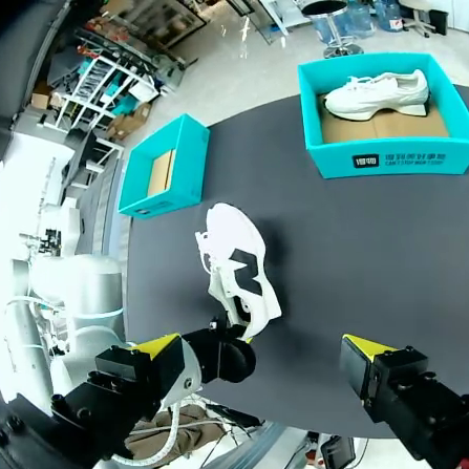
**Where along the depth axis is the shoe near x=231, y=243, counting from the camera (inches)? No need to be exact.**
about 17 inches

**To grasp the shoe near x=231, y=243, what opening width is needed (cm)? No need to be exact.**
about 12 centimeters

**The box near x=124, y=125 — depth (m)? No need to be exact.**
about 2.61 meters

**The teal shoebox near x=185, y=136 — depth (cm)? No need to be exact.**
about 60 centimeters

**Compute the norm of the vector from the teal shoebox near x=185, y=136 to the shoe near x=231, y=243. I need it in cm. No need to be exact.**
about 44 centimeters

